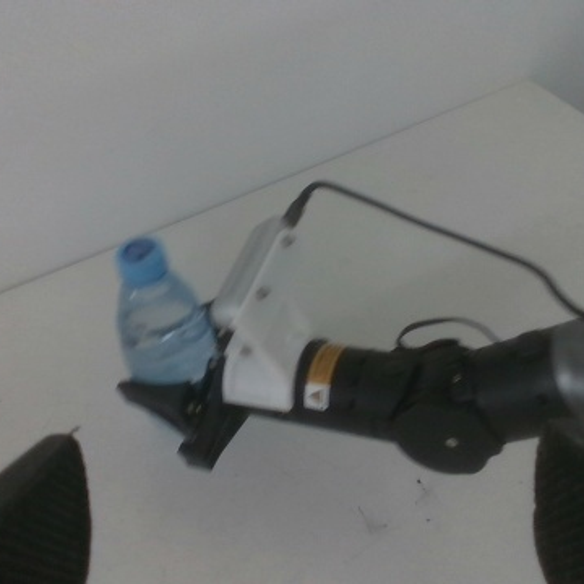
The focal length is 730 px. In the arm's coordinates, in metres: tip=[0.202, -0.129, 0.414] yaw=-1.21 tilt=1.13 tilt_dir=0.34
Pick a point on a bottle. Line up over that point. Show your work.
Bottle: pixel (163, 325)
Spot straight below the gripper: below the image
Error right in the image ≈ -0.076 m
Error up in the image ≈ 0.238 m
Image right, in the arm's axes = (cos(yaw), sin(yaw)) = (cos(-1.21), sin(-1.21)) = (0.353, -0.936)
Image up, in the arm's axes = (-sin(yaw), cos(yaw)) = (0.936, 0.353)
Move = error right × image right + error up × image up = -0.076 × (0.353, -0.936) + 0.238 × (0.936, 0.353) = (0.196, 0.155) m
Goal = tip + move = (0.202, -0.129) + (0.196, 0.155) = (0.398, 0.026) m
Distance to move = √(0.196² + 0.155²) = 0.250 m
Already lined up (within 0.02 m)? 0.250 ≥ 0.02, so no
